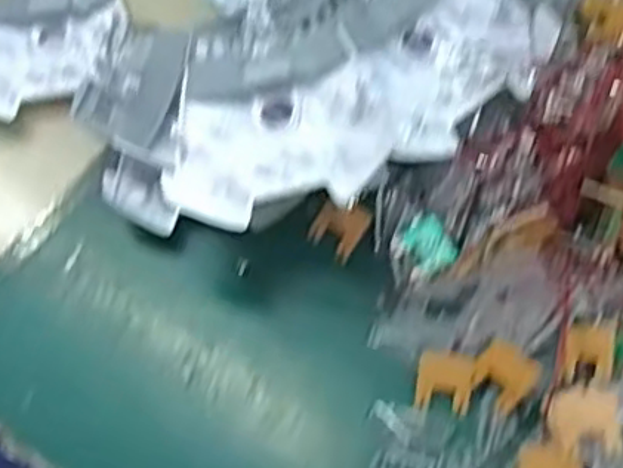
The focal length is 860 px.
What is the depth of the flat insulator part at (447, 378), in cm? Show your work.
Edges: (433, 349), (423, 408)
Physical size ≈ 2.8 cm
Apparent size = √((433 - 423)² + (408 - 349)²) = 60 px
Depth = focal length × physical size / apparent size = 860 × 2.8 / 60 = 40.1 cm
